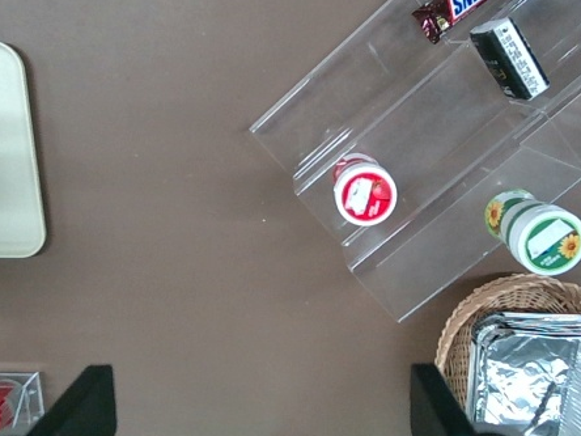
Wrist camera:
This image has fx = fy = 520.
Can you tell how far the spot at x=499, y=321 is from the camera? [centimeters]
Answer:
59.4 centimeters from the camera.
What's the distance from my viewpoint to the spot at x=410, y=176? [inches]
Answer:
The depth is 23.4 inches.
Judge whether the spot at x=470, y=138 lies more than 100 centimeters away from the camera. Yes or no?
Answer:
no
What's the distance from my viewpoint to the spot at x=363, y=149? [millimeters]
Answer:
Close to 584 millimeters.
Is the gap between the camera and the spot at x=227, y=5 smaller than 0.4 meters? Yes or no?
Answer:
no
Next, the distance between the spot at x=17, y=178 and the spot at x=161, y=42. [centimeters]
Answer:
approx 23.4 centimeters
